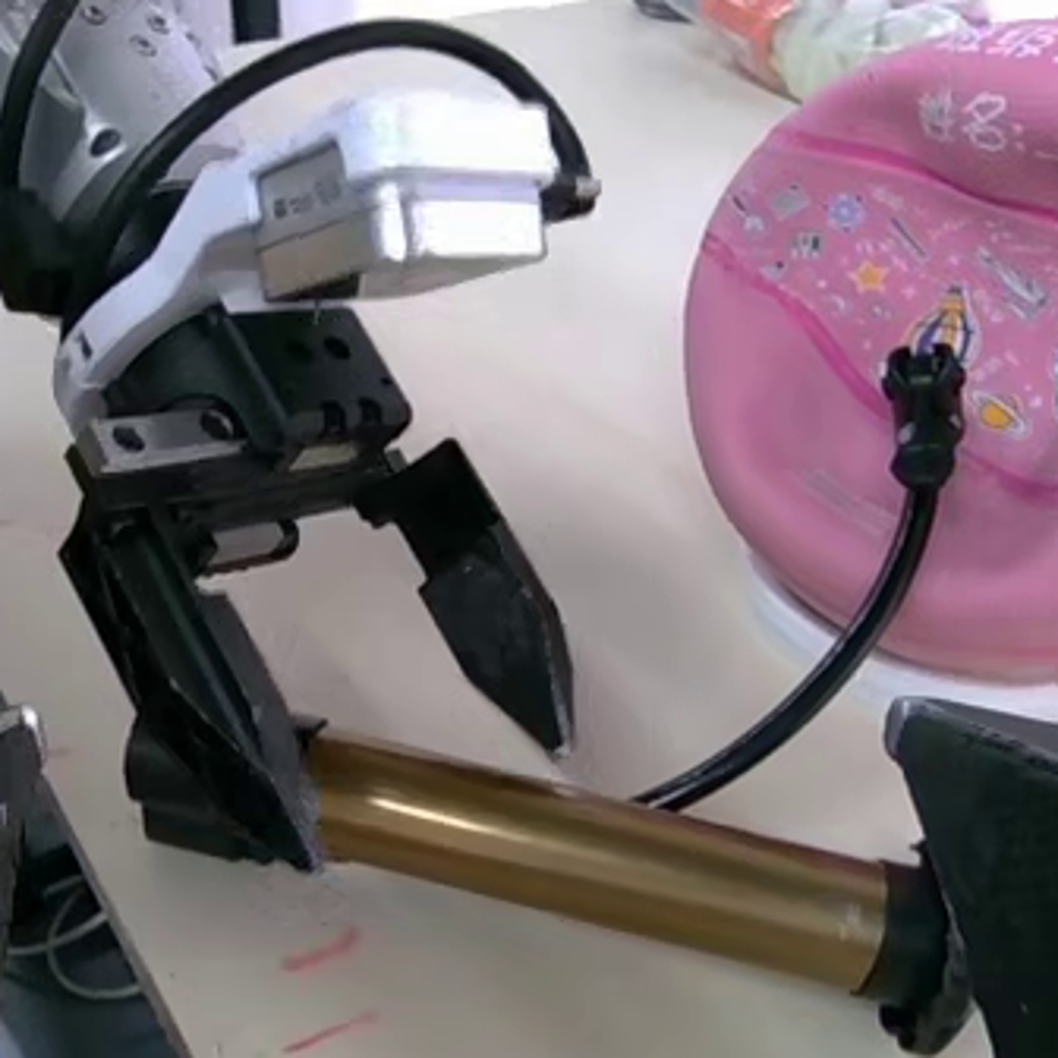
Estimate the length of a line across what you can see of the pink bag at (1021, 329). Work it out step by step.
Real span ≈ 16.5 cm
Endpoints: (1021, 26), (1021, 681)
Span in the image = 681 - 26 = 655 px
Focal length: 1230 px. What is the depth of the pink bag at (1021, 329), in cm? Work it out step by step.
Distance from the camera = focal length · real span / span in the image = 1230 · 16.5 / 655 = 31.0 cm
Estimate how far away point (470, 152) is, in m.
0.208
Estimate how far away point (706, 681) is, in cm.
35.7
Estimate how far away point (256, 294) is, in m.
0.237
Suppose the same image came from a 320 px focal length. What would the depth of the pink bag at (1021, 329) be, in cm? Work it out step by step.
Distance from the camera = focal length · real span / span in the image = 320 · 16.5 / 655 = 8.1 cm
